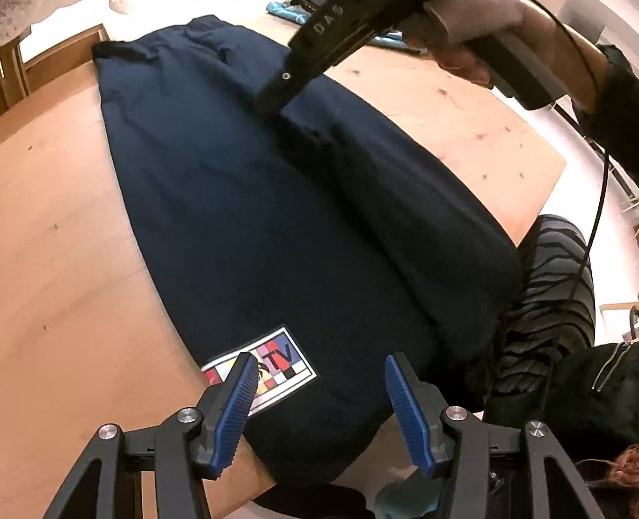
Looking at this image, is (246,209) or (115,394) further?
(246,209)

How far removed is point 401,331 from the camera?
0.191 meters

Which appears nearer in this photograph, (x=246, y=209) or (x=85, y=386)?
(x=85, y=386)

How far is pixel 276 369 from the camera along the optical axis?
16.3 centimetres

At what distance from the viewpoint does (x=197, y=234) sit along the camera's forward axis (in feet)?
0.643

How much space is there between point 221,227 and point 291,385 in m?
0.119

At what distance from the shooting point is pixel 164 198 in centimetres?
20.4

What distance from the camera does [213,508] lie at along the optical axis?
0.377ft

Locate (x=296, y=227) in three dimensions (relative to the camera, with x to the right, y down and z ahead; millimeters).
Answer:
(-17, -24, 212)

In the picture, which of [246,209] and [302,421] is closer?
[302,421]

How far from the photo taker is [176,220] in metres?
0.198

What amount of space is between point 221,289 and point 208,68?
0.895ft

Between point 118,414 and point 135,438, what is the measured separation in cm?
10.7

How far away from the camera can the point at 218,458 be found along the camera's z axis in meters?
0.060

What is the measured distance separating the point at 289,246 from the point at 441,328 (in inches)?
4.99

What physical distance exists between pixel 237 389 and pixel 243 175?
18.0 cm

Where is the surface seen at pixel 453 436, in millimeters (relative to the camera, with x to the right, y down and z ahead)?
(36, 47, 61)

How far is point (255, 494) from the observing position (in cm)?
12.7

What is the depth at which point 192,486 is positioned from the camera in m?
0.046

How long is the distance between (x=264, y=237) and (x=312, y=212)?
0.043m

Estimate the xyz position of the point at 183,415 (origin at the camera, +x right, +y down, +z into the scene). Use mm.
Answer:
(-41, 46, 70)
